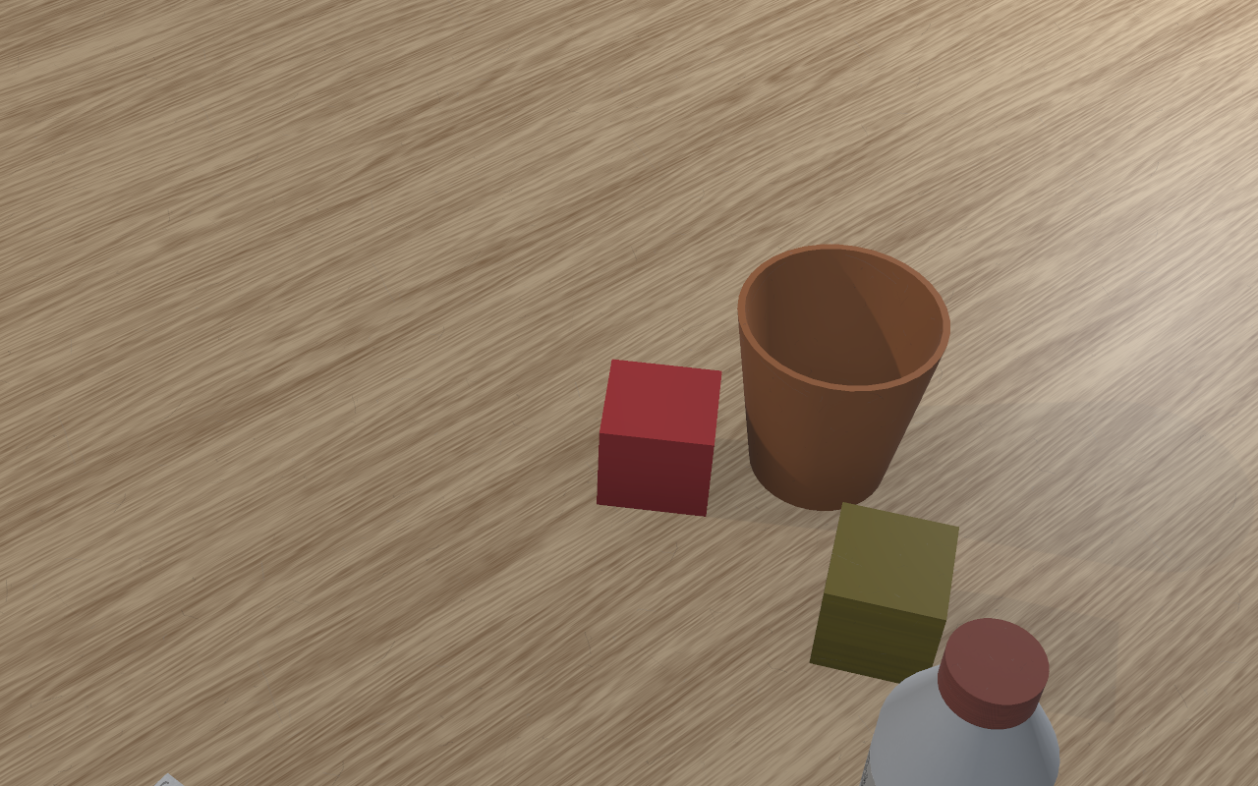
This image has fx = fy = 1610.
| camera range to the cube at (885, 593) (inches) | 23.8 |
| the surface at (630, 42) z distance from camera (inches) | 36.5 |
| closer to camera (the block at (657, 437) vs the surface at (62, 229)) | block at (657, 437) |
| measured depth of the cup at (834, 341) (inches) | 27.8 |
| estimated 3D distance, the cube at (885, 593) to the block at (657, 437) (inches) | 4.5 |
| sensor-to-surface at (386, 496) distance (inches) | 27.1 |
| the surface at (334, 481) z distance from camera (inches) | 27.2 |
| depth of the surface at (989, 701) (inches) | 18.0 |
